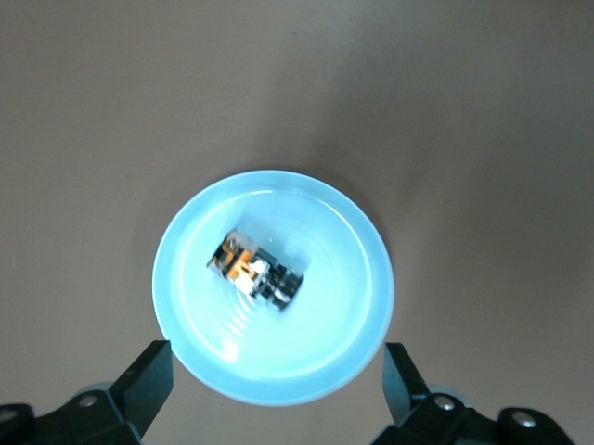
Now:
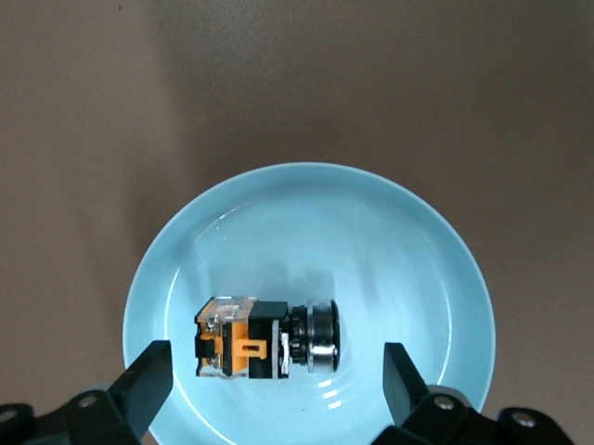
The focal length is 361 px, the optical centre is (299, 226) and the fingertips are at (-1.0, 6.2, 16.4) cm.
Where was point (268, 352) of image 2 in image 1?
[253, 278]
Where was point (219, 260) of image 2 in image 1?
[251, 212]
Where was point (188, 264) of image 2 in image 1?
[233, 203]
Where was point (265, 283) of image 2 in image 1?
[270, 241]
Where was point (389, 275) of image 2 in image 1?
[341, 280]
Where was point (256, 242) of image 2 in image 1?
[280, 215]
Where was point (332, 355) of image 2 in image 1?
[284, 302]
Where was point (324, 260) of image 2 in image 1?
[311, 250]
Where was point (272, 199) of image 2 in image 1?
[303, 197]
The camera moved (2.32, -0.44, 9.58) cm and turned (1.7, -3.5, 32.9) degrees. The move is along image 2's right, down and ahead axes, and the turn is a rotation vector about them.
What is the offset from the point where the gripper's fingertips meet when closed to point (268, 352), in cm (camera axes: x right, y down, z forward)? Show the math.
Same point in image 1: (253, 278)
Lens distortion: small
Corrected for the turn = (253, 278) rotated by (-1.7, 3.5, -32.9) degrees = (313, 299)
Disparity in y = 299 - 352 = -53 px
Pixels from centre = 299 - 226 = 73 px
Depth = (focal length × move down - pixels from centre × move ahead) / disparity = (361 × (-0.44) - 73 × 9.58) / (-53) = (-158.84 - 699.34) / (-53) = -858.18 / (-53) = 16.2 cm
Right of the camera = (x - centre x) × depth / focal length = (268 - 299) × 16.2 / 361 = -1.4 cm
Down from the camera = (y - centre y) × depth / focal length = (352 - 226) × 16.2 / 361 = 5.7 cm
Offset = (right, down, depth) - fingertips = (-1.4, 5.7, 16.2) - (-1.0, 6.2, 16.4) = (-0.4, -0.5, -0.2) cm
Between the fingers? yes
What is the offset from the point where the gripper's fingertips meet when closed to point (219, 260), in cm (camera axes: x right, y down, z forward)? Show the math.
Same point in image 1: (251, 212)
Lens distortion: small
Corrected for the turn = (251, 212) rotated by (-1.7, 3.5, -32.9) degrees = (275, 244)
Disparity in x = 275 - 219 = 56 px
Pixels from centre = 275 - 299 = -24 px
Depth = (focal length × move right - pixels from centre × move ahead) / disparity = (361 × 2.32 - (-24) × 9.58) / 56 = (837.52 - (-229.92)) / 56 = 1067.44 / 56 = 19.1 cm
Right of the camera = (x - centre x) × depth / focal length = (219 - 299) × 19.1 / 361 = -4.2 cm
Down from the camera = (y - centre y) × depth / focal length = (260 - 226) × 19.1 / 361 = 1.8 cm
Offset = (right, down, depth) - fingertips = (-4.2, 1.8, 19.1) - (-1.0, 6.2, 16.4) = (-3.2, -4.4, 2.7) cm
Between the fingers? no
